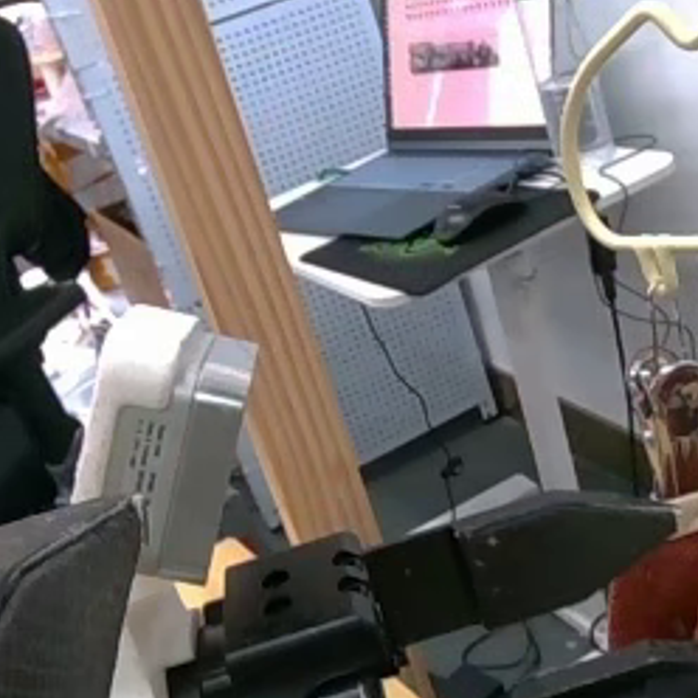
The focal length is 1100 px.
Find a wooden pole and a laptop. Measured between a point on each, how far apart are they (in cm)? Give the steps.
Wooden pole: pixel (189, 128), depth ≈ 50.0 cm
Laptop: pixel (460, 60), depth ≈ 140.8 cm
Gap across the image ≈ 35.0 cm
Depth gap = 140.8 - 50.0 = 90.8 cm
Straight-line distance = √(gap across the image² + depth gap²) = √(35.0² + 90.8²) = 97.3 cm
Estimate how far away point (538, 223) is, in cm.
114.0
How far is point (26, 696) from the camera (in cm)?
7.7
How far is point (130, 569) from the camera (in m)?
0.104
